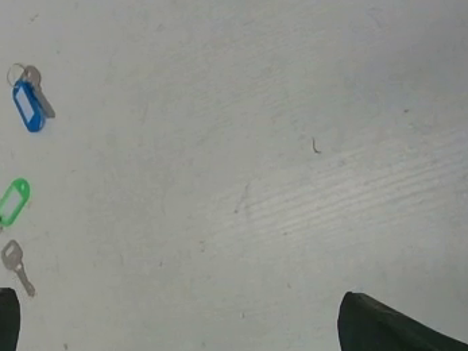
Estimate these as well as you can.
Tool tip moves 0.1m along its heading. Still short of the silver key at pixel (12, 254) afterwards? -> yep
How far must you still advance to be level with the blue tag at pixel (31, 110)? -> 27.9cm
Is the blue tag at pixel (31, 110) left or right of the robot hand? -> left
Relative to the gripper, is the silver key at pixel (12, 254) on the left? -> yep
